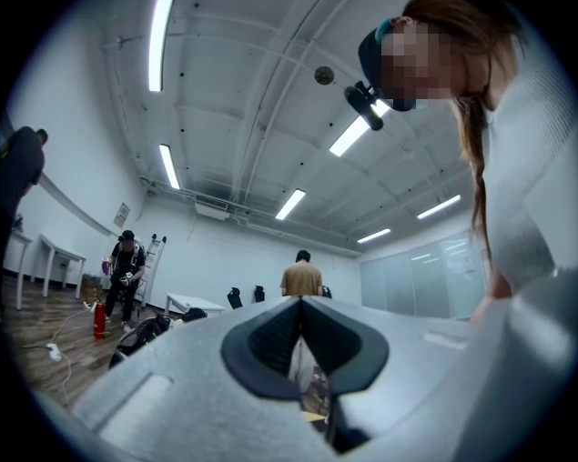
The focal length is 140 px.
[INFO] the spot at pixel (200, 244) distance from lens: 3.1 m
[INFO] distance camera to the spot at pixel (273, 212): 4.0 m
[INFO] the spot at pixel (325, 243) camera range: 4.4 m
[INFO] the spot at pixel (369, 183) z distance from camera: 2.7 m
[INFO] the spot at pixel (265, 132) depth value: 1.9 m
